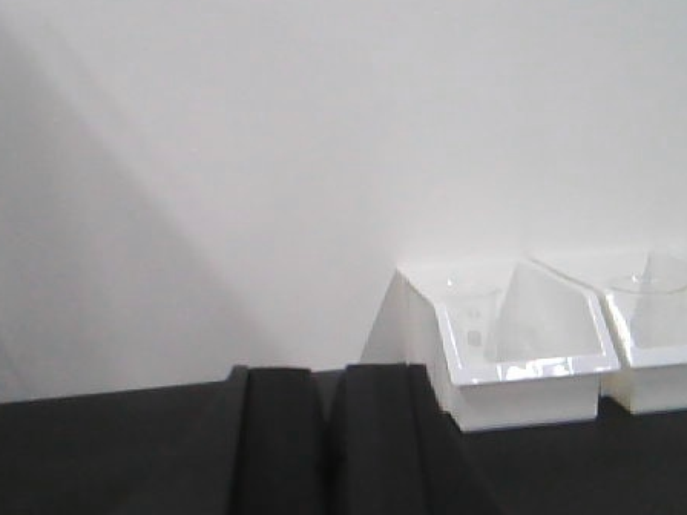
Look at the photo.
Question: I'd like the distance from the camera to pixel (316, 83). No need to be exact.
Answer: 83cm

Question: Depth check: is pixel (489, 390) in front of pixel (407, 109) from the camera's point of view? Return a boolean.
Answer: True

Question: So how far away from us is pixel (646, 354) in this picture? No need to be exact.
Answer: 69cm

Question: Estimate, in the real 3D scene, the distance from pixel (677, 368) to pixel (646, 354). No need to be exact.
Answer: 4cm

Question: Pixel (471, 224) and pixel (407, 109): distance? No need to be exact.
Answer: 15cm

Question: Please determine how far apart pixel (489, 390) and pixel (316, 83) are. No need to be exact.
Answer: 38cm

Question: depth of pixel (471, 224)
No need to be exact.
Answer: 88cm

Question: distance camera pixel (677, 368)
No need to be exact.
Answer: 70cm

